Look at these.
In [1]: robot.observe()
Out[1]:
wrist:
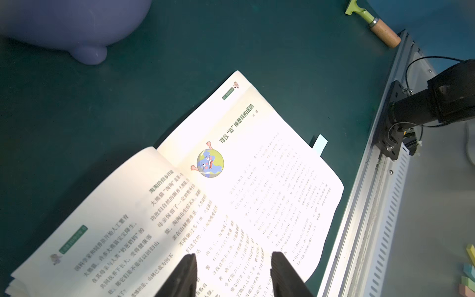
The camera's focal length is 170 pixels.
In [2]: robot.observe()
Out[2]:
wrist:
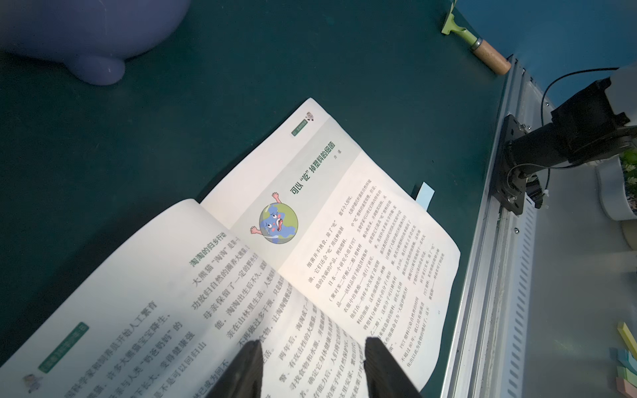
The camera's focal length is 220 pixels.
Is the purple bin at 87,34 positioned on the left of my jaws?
Yes

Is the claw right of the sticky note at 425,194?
No

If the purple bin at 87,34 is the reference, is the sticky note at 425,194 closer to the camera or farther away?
Farther

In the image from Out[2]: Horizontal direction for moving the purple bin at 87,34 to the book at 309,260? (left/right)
Right

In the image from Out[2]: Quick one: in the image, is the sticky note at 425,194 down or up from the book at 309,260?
Up

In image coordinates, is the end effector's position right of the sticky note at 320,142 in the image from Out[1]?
No

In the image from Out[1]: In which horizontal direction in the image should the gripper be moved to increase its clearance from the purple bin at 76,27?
Right

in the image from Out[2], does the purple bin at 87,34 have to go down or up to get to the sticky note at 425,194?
Down

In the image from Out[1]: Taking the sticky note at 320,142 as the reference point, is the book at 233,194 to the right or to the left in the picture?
Left

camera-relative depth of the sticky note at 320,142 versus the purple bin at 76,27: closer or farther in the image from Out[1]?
Farther

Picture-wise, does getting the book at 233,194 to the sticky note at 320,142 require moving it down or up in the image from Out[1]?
Up

